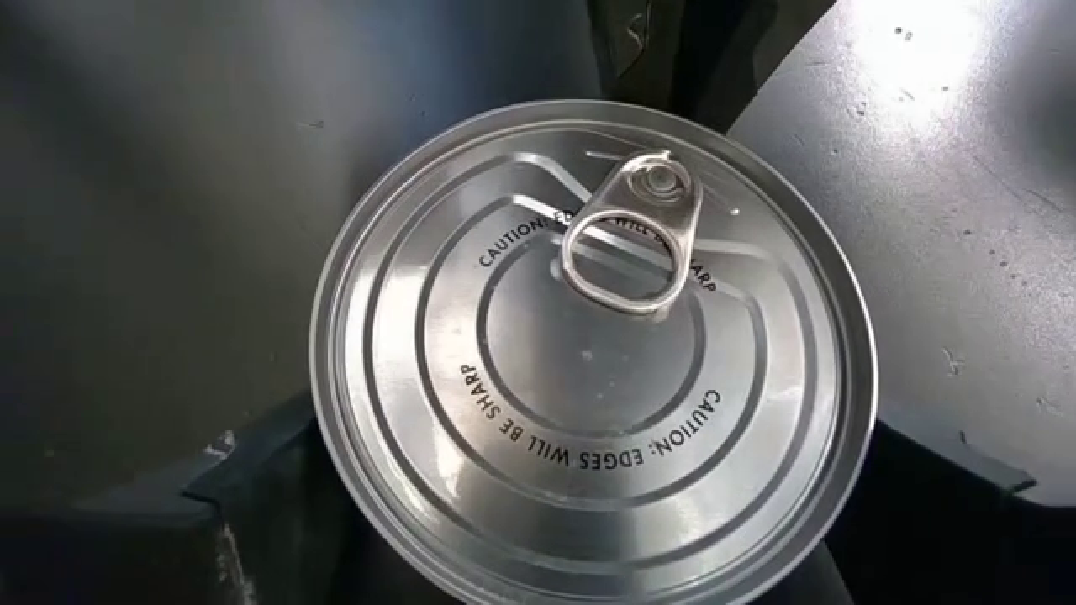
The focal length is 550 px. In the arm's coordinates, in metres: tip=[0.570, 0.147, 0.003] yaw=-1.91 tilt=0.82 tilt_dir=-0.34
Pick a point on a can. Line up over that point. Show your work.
Can: pixel (596, 368)
Going straight down, the gripper lands at: (589, 393)
Gap right in the picture ≈ -0.001 m
Gap up in the picture ≈ -0.005 m (measured in the arm's xy plane; from this camera angle, the point appears above the landing spot)
Picture right, in the arm's axes = (cos(yaw), sin(yaw)) = (cos(-1.91), sin(-1.91)) = (-0.333, -0.943)
Picture up, in the arm's axes = (-sin(yaw), cos(yaw)) = (0.943, -0.333)
Move = gap right × picture right + gap up × picture up = -0.001 × (-0.333, -0.943) + (-0.005) × (0.943, -0.333) = (-0.004, 0.003) m
Target = tip + move = (0.570, 0.147) + (-0.004, 0.003) = (0.566, 0.150) m
Distance to move = √((-0.004)² + 0.003²) = 0.005 m
Lined up to begin with (within 0.02 m)? 0.005 < 0.02, so yes
